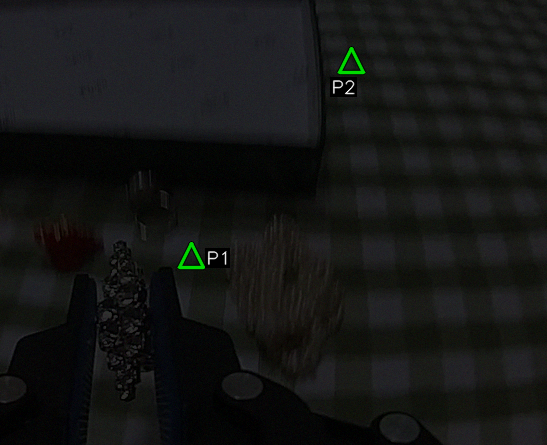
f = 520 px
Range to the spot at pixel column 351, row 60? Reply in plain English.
Roughly 32 cm from the viewpoint.

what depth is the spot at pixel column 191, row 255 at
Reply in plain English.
22 cm from the camera.

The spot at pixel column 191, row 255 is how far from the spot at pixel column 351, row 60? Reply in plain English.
Roughly 18 cm in a straight line.

